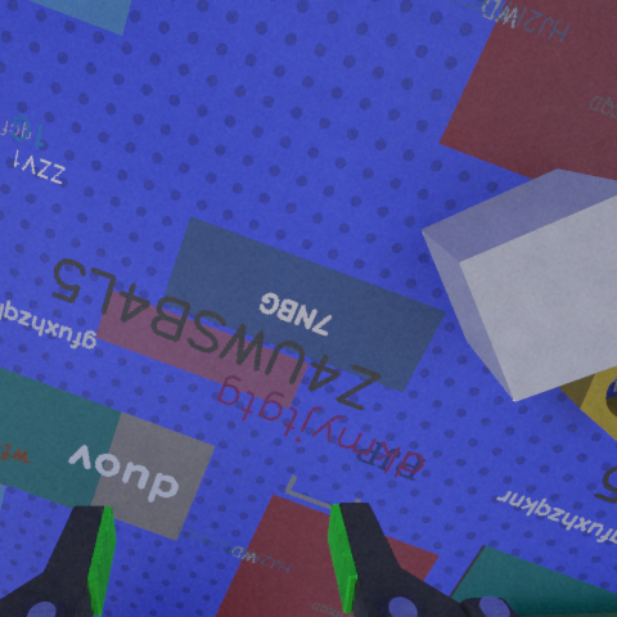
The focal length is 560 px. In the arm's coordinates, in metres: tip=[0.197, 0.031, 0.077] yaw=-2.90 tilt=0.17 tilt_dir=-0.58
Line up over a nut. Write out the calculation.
Nut: pixel (595, 405)
Spot straight below the gripper: (251, 343)
Offset right in the picture ≈ 0.117 m
Offset up in the picture ≈ -0.011 m
Picture right, in the arm's axes = (cos(yaw), sin(yaw)) = (cos(-2.90), sin(-2.90)) = (-0.971, -0.239)
Picture up, in the arm's axes = (-sin(yaw), cos(yaw)) = (0.239, -0.971)
Move = offset right * picture right + offset up * picture up = 0.117 * (-0.971, -0.239) + (-0.011) * (0.239, -0.971) = (-0.116, -0.017) m
Goal = tip + move = (0.197, 0.031) + (-0.116, -0.017) = (0.081, 0.014) m
Length of the move = sqrt((-0.116)^2 + (-0.017)^2) = 0.117 m
Lined up to begin with (within 0.02 m)? 0.117 >= 0.02, so no
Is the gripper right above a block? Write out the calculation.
Block: pixel (544, 279)
Spot straight below the gripper: (251, 343)
Offset right in the picture ≈ 0.080 m
Offset up in the picture ≈ 0.040 m
Picture right, in the arm's axes = (cos(yaw), sin(yaw)) = (cos(-2.90), sin(-2.90)) = (-0.971, -0.239)
Picture up, in the arm's axes = (-sin(yaw), cos(yaw)) = (0.239, -0.971)
Move = offset right * picture right + offset up * picture up = 0.080 * (-0.971, -0.239) + 0.040 * (0.239, -0.971) = (-0.068, -0.058) m
Goal = tip + move = (0.197, 0.031) + (-0.068, -0.058) = (0.129, -0.027) m
Length of the move = sqrt((-0.068)^2 + (-0.058)^2) = 0.089 m
Lined up (within 0.02 m)? 0.089 >= 0.02, so no
